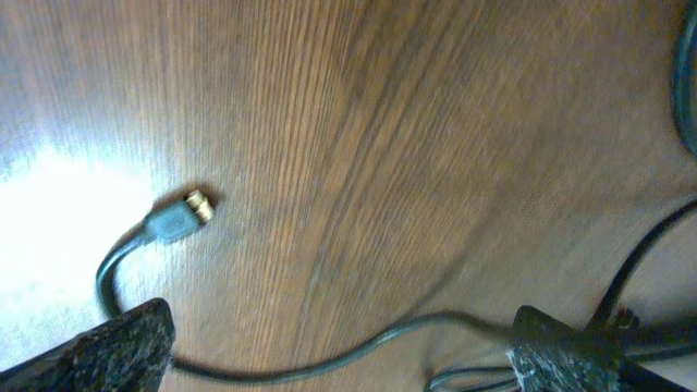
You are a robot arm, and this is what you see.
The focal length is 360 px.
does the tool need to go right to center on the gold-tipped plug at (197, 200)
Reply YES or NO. NO
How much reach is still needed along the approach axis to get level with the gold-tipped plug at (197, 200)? Close to 6.2 centimeters.
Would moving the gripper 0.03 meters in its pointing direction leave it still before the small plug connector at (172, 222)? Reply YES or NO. YES
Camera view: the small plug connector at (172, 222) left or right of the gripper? Left for the small plug connector at (172, 222).
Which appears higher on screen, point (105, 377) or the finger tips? In the camera image, the finger tips appear higher than point (105, 377).
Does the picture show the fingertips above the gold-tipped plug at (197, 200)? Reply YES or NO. NO.
